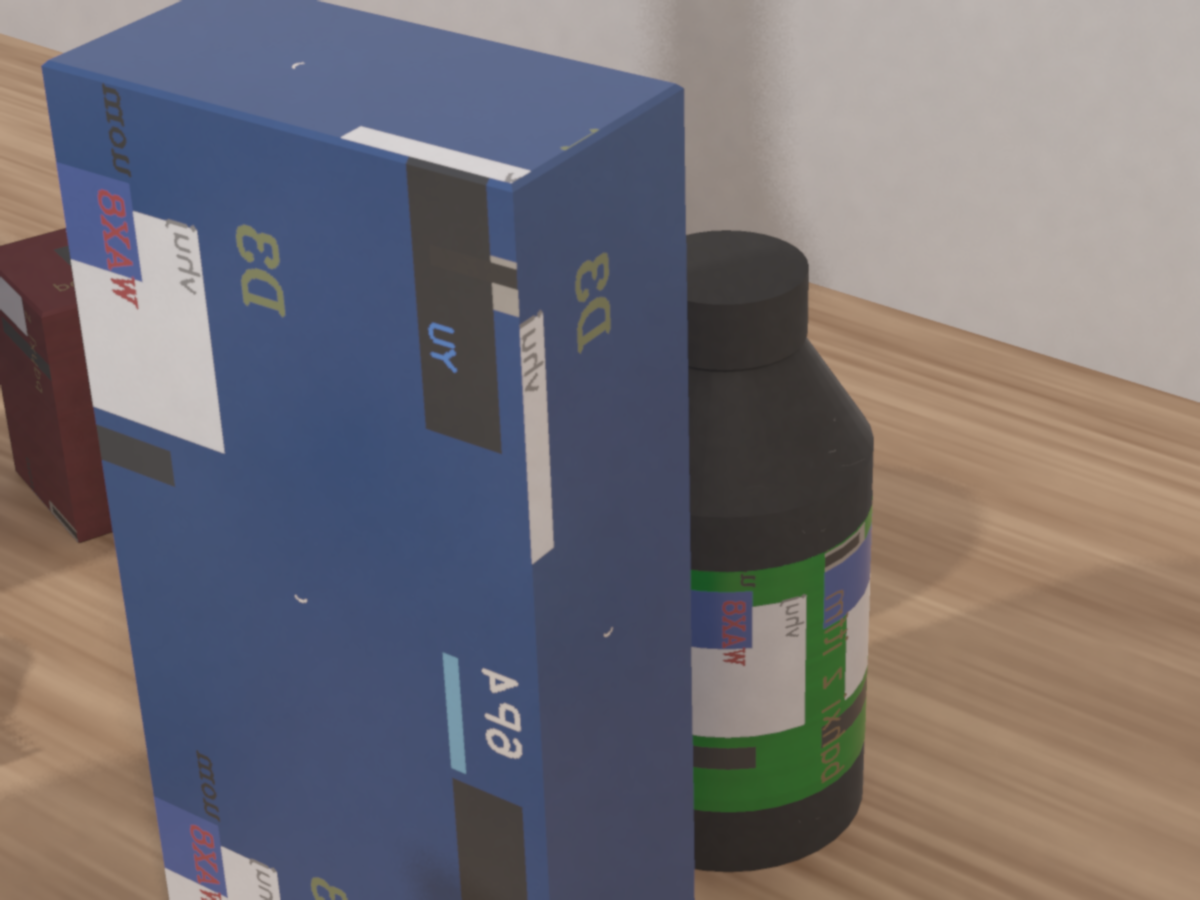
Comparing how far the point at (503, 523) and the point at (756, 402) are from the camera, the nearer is the point at (503, 523).
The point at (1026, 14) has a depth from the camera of 614 mm.
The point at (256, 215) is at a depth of 339 mm.
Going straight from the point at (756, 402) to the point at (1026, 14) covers 217 mm.
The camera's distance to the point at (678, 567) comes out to 374 mm.
